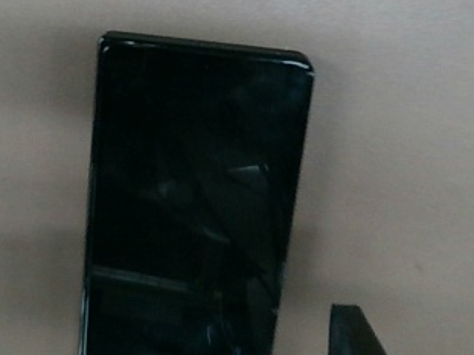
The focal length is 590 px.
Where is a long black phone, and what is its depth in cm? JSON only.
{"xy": [192, 232], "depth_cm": 20.1}
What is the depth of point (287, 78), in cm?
19.0
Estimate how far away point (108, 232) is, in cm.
20.2
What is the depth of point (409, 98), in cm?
20.3
